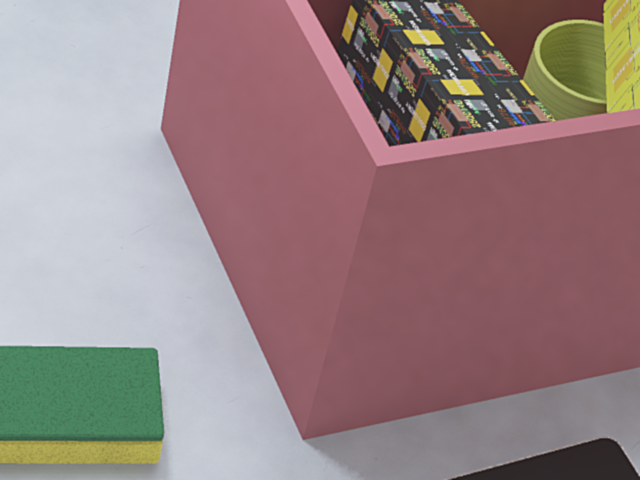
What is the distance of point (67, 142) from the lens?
3.814ft

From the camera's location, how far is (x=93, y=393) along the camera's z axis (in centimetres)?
99.4

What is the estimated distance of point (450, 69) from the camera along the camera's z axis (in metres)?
1.07

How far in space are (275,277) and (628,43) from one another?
0.26 m

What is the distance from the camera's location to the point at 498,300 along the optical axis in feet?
3.28

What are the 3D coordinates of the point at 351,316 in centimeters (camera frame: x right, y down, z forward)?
(1.7, 4.0, 95.9)

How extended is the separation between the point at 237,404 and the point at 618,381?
0.24 meters

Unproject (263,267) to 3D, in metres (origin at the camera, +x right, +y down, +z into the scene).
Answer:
(-0.033, 0.016, 1.045)

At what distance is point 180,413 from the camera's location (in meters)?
1.03

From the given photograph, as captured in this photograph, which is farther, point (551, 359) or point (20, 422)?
point (551, 359)

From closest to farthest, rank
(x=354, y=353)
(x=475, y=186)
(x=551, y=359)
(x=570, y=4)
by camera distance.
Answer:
(x=475, y=186)
(x=354, y=353)
(x=551, y=359)
(x=570, y=4)

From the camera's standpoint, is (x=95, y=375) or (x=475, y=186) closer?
(x=475, y=186)

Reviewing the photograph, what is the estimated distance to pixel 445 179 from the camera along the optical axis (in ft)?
2.96

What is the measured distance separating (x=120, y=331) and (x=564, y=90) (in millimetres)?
311

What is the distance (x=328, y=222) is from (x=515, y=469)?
19.7 centimetres

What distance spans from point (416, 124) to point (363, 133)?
176mm

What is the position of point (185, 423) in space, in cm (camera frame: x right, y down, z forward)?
(-7.6, 10.4, 102.5)

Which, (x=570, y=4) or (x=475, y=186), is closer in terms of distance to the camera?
(x=475, y=186)

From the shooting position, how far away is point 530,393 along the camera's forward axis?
1084 millimetres

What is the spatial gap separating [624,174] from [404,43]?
184mm

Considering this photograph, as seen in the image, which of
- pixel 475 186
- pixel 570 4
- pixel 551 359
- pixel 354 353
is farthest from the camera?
pixel 570 4

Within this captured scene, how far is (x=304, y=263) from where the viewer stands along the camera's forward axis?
98.4 centimetres

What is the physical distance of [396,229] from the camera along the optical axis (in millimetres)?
917
